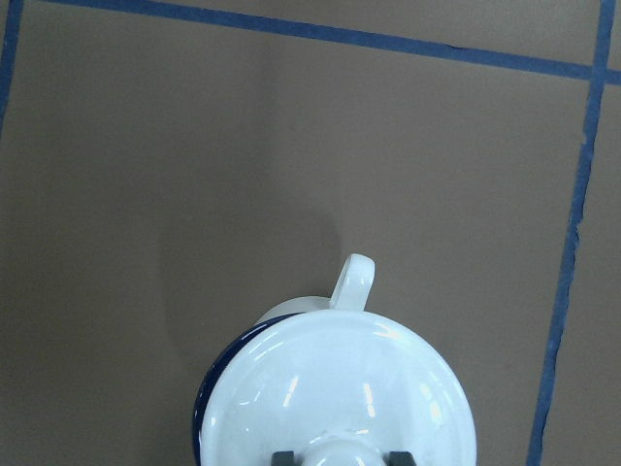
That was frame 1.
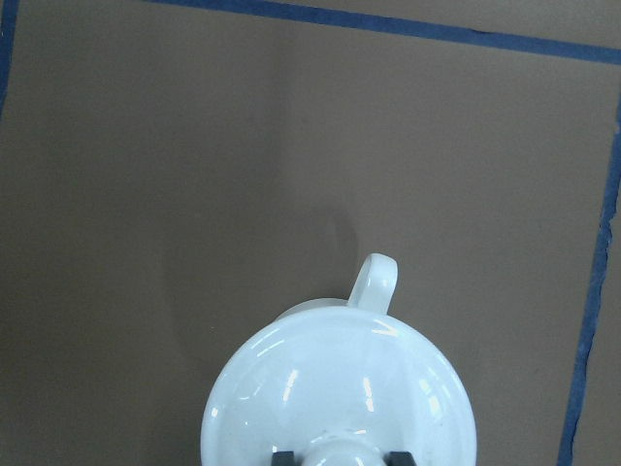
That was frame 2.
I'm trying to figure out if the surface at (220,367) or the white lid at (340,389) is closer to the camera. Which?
white lid at (340,389)
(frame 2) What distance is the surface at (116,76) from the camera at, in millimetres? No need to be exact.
274
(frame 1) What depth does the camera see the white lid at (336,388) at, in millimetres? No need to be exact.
170
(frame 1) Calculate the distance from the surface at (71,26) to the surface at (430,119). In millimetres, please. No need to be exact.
240
